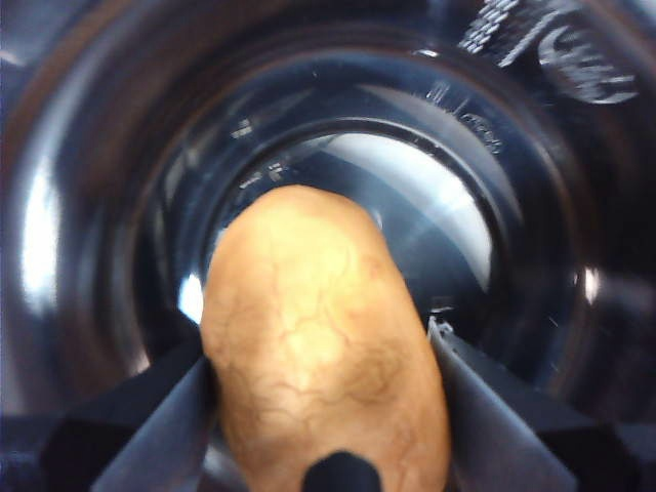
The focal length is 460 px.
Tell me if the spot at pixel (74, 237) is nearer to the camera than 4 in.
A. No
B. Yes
A
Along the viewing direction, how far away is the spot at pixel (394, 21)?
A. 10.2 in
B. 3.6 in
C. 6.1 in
C
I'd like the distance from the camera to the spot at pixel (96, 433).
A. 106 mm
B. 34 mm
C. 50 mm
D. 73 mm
D
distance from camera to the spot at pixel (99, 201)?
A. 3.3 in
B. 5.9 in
B
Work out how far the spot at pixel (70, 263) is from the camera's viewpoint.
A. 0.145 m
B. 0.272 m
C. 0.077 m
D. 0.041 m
A
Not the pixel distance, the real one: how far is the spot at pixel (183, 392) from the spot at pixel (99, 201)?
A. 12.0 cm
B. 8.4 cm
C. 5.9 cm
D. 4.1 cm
B
